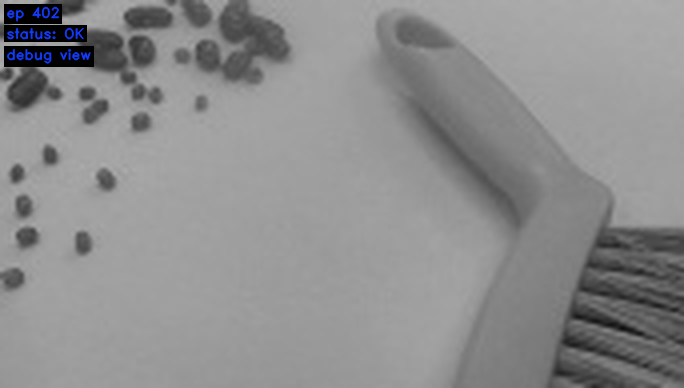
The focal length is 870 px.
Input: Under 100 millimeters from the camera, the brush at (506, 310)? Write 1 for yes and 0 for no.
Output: 0
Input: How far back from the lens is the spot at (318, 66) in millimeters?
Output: 282 millimeters
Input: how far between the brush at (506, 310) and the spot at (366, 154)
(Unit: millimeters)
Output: 76 millimeters
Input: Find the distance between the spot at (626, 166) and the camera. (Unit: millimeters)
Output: 250 millimeters
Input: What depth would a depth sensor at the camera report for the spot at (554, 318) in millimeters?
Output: 182 millimeters
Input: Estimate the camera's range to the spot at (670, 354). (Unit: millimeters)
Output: 188 millimeters
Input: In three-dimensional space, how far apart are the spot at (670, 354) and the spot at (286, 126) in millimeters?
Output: 116 millimeters
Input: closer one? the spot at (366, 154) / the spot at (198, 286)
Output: the spot at (198, 286)
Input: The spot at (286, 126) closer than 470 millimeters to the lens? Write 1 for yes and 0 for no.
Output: 1
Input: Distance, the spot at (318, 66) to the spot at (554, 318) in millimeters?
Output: 130 millimeters
